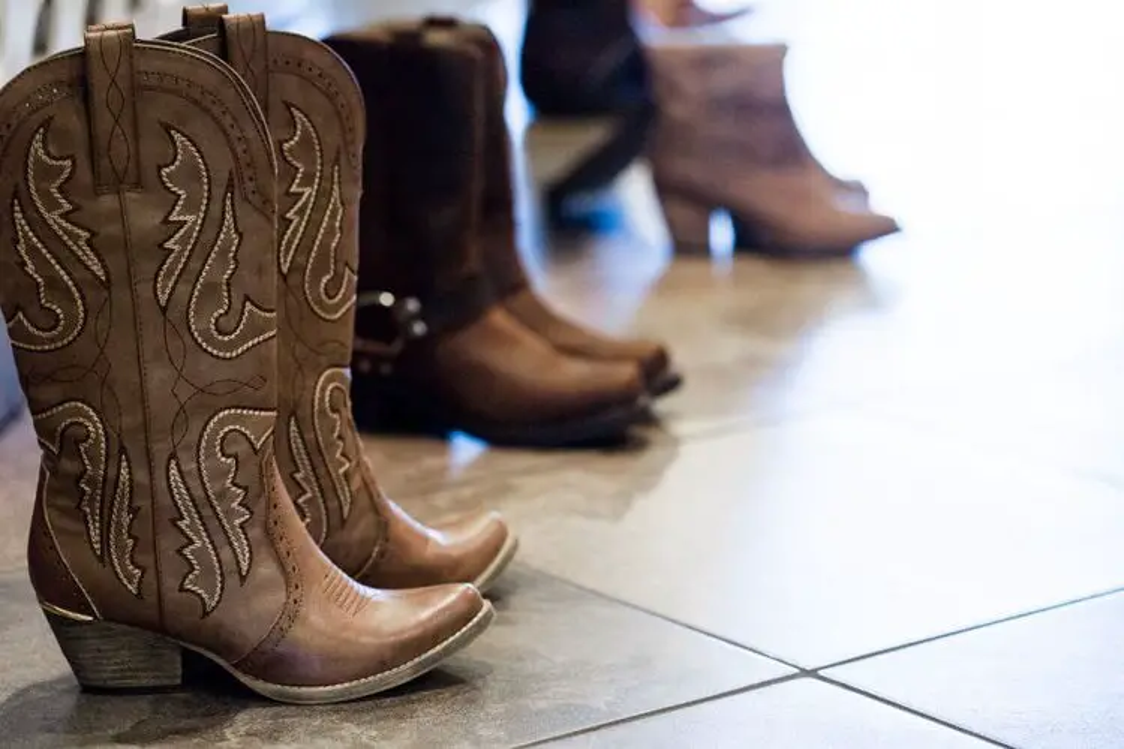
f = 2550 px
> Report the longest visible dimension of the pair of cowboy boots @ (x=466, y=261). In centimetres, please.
Estimated 35 cm.
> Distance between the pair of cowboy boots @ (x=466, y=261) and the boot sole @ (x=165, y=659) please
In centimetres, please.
That's roughly 59 cm.
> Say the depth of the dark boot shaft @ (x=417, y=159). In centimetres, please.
Looks like 195 cm.
